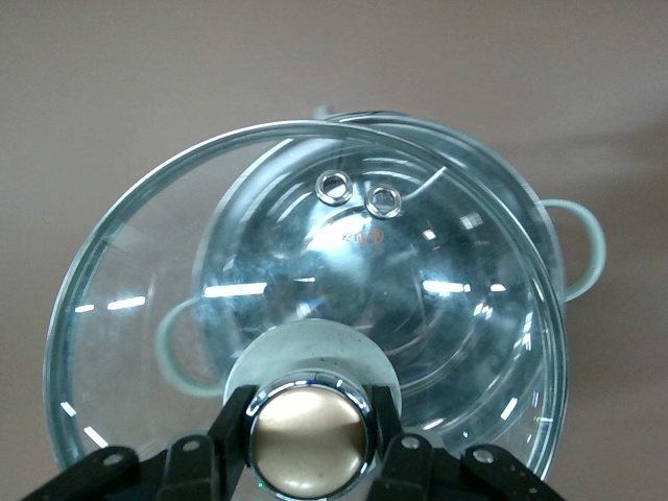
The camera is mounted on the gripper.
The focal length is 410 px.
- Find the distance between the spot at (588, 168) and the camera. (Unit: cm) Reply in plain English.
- Measured from the camera, the spot at (588, 168) is 37.5 cm away.
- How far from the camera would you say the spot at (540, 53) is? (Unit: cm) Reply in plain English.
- Measured from the camera, the spot at (540, 53) is 36.9 cm away.
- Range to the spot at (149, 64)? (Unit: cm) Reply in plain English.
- The z-distance from the camera to the spot at (149, 64) is 38.0 cm.
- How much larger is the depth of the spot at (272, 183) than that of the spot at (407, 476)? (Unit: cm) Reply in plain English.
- The depth of the spot at (272, 183) exceeds that of the spot at (407, 476) by 9.6 cm.
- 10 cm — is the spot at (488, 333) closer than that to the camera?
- no
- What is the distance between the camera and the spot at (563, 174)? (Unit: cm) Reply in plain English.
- In camera coordinates, the spot at (563, 174) has a depth of 37.6 cm.
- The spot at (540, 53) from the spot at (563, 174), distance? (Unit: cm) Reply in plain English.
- Measured in 3D, the distance from the spot at (540, 53) to the spot at (563, 174) is 11.3 cm.
